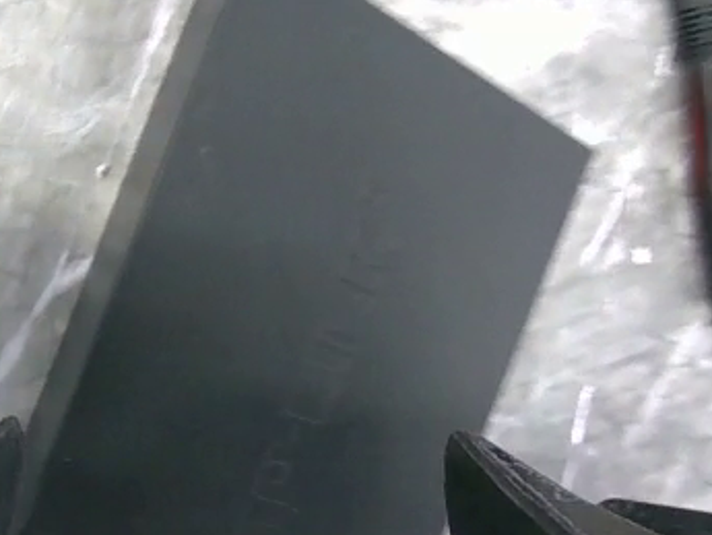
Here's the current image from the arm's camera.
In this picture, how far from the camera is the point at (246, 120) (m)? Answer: 0.159
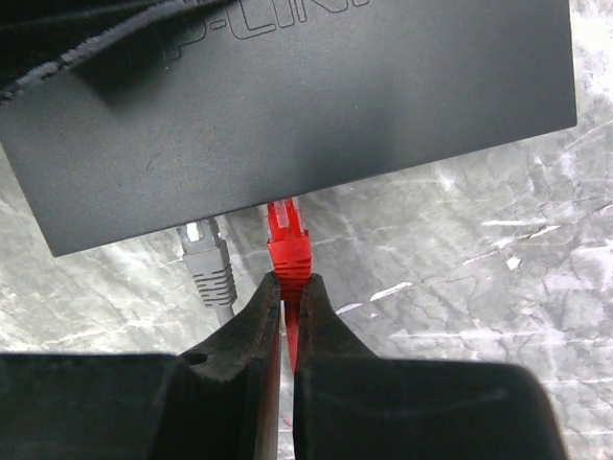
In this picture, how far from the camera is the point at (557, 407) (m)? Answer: 0.197
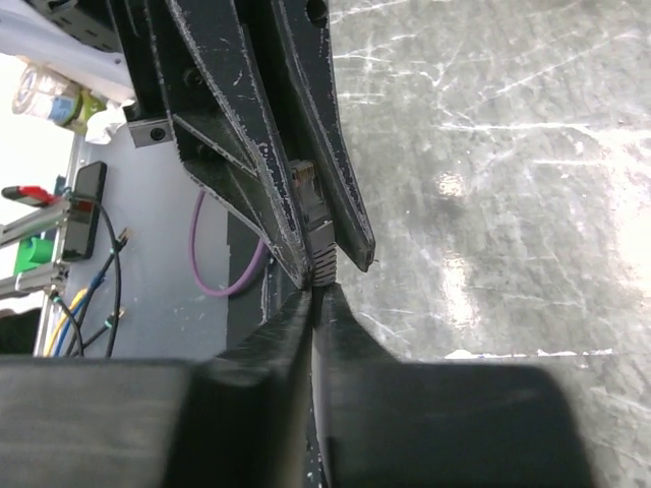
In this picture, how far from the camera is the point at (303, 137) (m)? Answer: 0.126
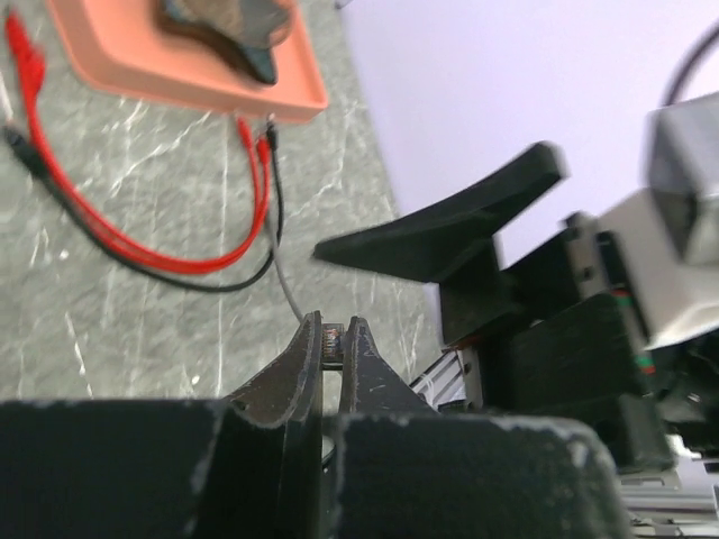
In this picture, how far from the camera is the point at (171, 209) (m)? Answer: 0.403
